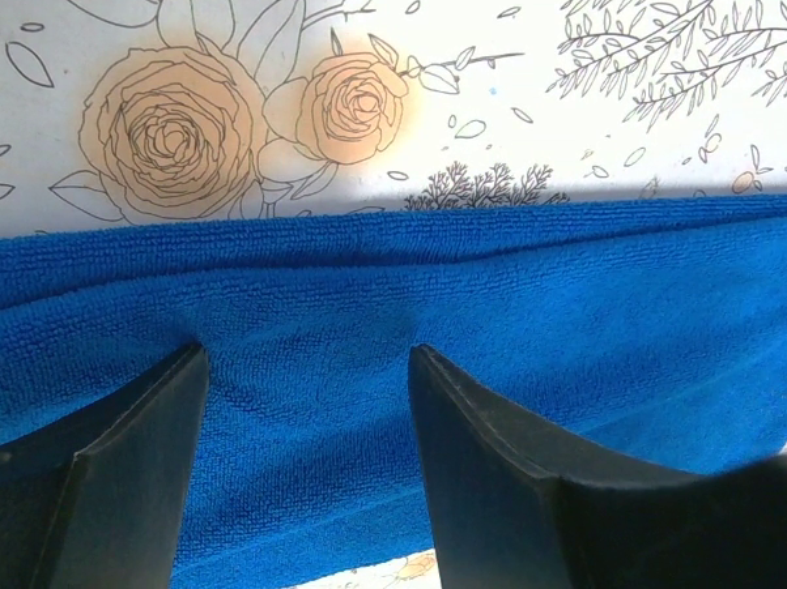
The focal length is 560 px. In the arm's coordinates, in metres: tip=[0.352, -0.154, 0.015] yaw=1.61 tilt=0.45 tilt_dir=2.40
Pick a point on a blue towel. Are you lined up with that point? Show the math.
Blue towel: at (658, 318)
Going straight down, the gripper lands at: (305, 352)
Offset right in the picture ≈ 0.126 m
Offset up in the picture ≈ -0.017 m (measured in the arm's xy plane; from this camera angle, the point appears above the landing spot)
Picture right, in the arm's axes = (cos(yaw), sin(yaw)) = (cos(1.61), sin(1.61)) = (-0.039, 0.999)
Picture up, in the arm's axes = (-sin(yaw), cos(yaw)) = (-0.999, -0.039)
Move = offset right × picture right + offset up × picture up = 0.126 × (-0.039, 0.999) + (-0.017) × (-0.999, -0.039) = (0.012, 0.127) m
New position = tip + move = (0.352, -0.154) + (0.012, 0.127) = (0.364, -0.027) m
Distance to move = √(0.012² + 0.127²) = 0.128 m
Lined up (within 0.02 m)? 0.128 ≥ 0.02, so no
